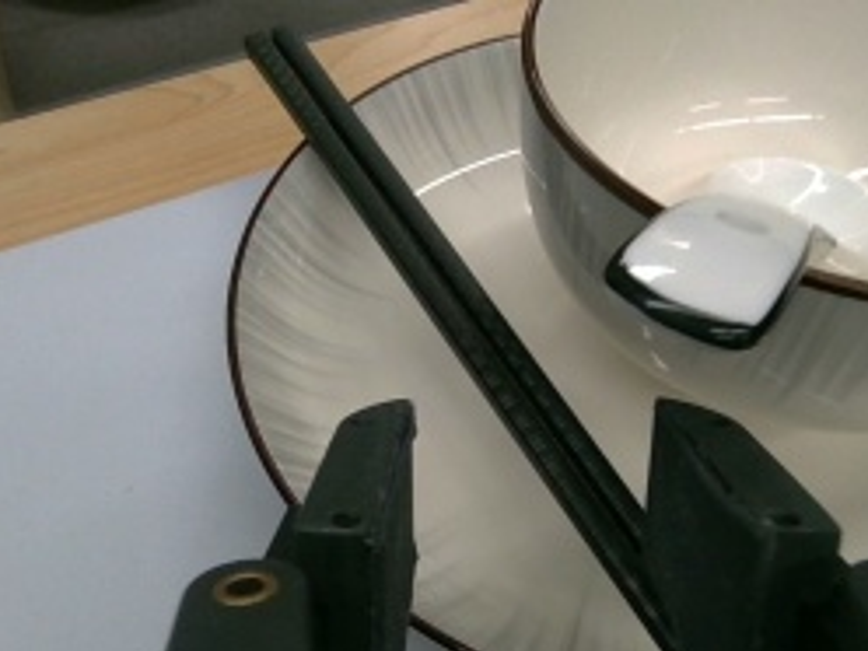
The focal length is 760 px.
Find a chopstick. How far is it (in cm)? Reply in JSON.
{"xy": [586, 484], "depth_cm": 10.8}
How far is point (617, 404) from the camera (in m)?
0.166
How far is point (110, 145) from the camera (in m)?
0.263
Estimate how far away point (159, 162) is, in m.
0.257
